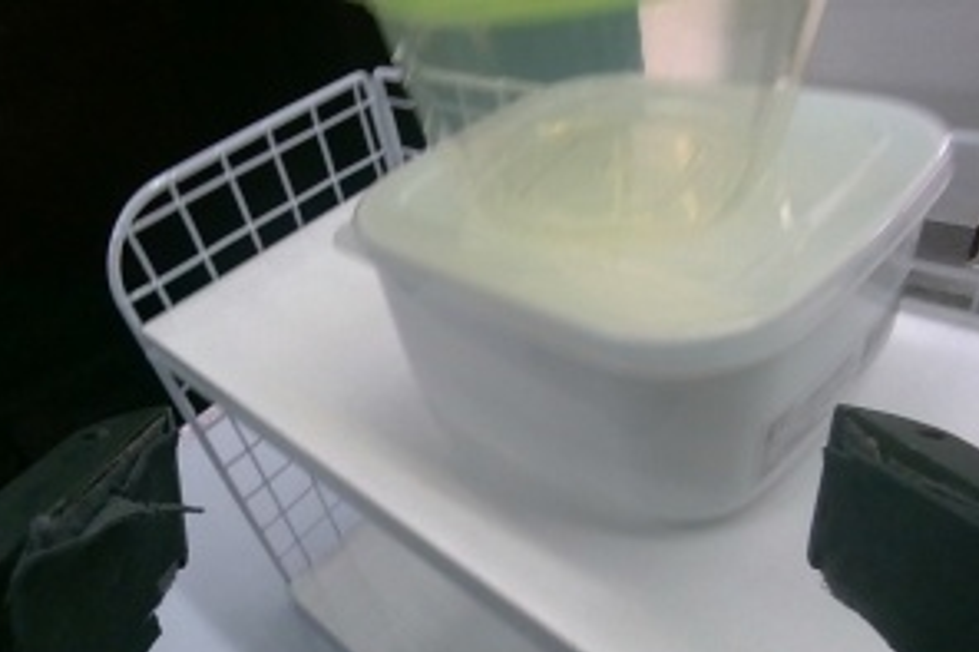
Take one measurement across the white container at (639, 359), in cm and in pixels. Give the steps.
Real span ≈ 12.1 cm
Edges: (412, 358), (902, 282)
Span in the image = √((902 − 412)² + (358 − 282)²) = 496 px
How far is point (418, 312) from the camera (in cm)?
19.0
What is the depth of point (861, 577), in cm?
8.4
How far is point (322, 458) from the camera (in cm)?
22.1
